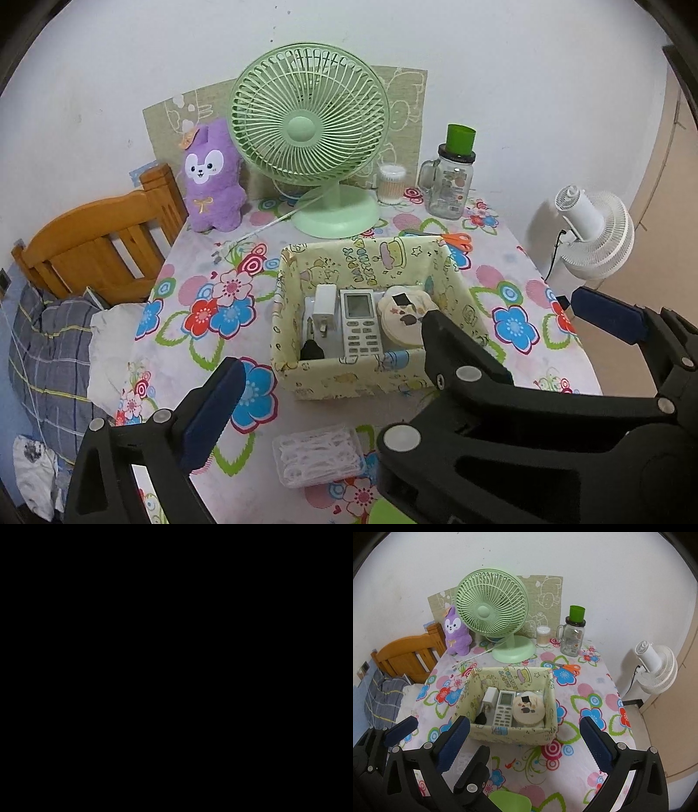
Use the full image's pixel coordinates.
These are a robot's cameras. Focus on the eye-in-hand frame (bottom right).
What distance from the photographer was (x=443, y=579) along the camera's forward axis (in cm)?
35.4

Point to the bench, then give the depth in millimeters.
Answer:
(579,747), 259 millimeters

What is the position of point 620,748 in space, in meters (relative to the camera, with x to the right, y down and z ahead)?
(0.060, 0.043, 0.058)

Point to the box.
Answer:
[512,734]

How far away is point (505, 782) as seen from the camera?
21.6 cm

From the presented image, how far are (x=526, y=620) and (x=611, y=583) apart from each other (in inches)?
16.64

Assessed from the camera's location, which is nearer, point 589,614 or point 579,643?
point 579,643

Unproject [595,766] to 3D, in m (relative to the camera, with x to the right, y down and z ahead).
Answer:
(0.160, 0.196, 0.221)

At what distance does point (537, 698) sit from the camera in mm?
311

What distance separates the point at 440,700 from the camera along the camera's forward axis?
37.0 cm

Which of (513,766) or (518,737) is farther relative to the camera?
(513,766)

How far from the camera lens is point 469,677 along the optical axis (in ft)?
0.965

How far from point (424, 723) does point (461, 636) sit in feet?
1.173

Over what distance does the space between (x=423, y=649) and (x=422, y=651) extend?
2.9 cm

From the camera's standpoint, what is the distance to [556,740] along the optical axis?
0.278 m

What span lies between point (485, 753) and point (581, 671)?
408mm

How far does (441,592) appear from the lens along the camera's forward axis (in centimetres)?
39.8

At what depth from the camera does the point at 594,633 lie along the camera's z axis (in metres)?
0.543
